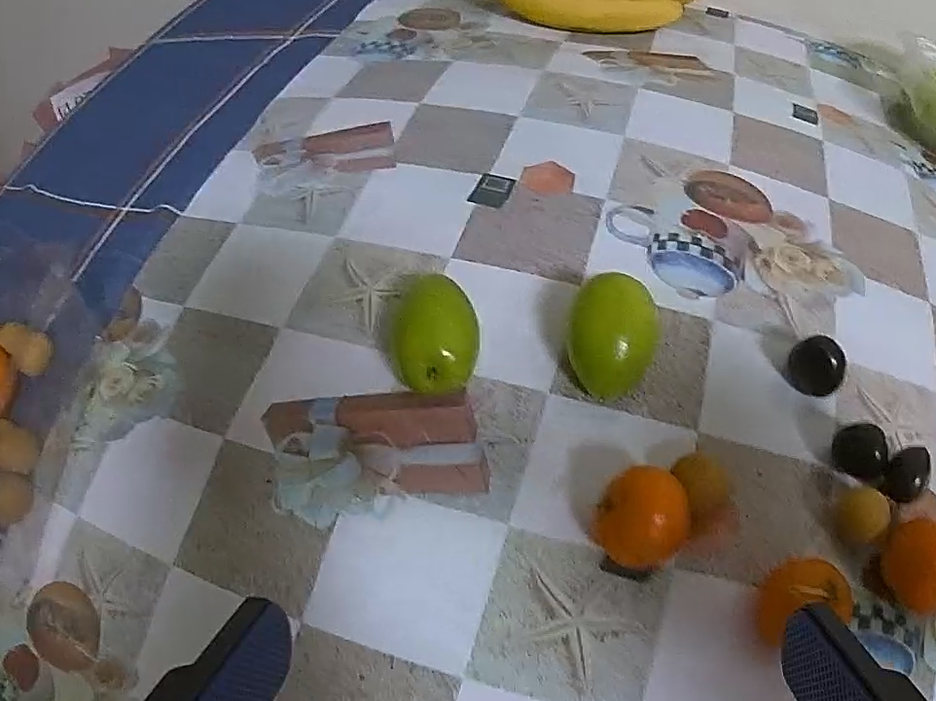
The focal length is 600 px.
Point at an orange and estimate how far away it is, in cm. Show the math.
Location: (642, 522)
Opposite edges: (607, 553), (678, 482)
Apparent size = sqrt((678 - 607)^2 + (553 - 482)^2) = 100 px
True size: about 3.6 cm
Distance from the camera = focal length * true size / apparent size = 600 * 3.6 / 100 = 21.6 cm
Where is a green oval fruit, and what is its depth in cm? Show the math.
Location: (615, 329)
Opposite edges: (612, 272), (612, 399)
Apparent size = 399 - 272 = 127 px
True size: about 5.4 cm
Distance from the camera = focal length * true size / apparent size = 600 * 5.4 / 127 = 25.5 cm
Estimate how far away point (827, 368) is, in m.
0.245
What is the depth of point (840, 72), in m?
0.402
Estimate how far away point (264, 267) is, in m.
0.289
